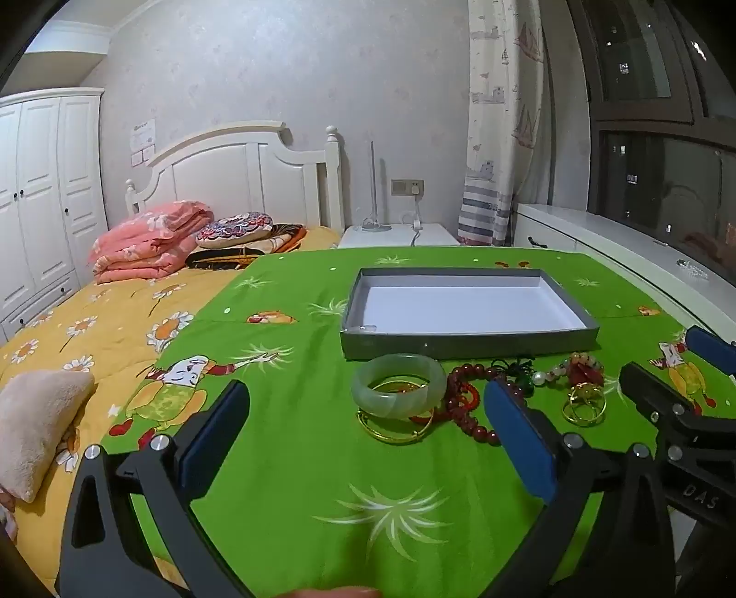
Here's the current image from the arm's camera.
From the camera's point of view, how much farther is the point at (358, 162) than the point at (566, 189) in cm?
45.7
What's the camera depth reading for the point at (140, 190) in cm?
141.3
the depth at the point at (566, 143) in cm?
81.2
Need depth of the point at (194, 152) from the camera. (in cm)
128.0
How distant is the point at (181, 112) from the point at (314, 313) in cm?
184.0
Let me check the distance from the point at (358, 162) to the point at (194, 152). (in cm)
99.2
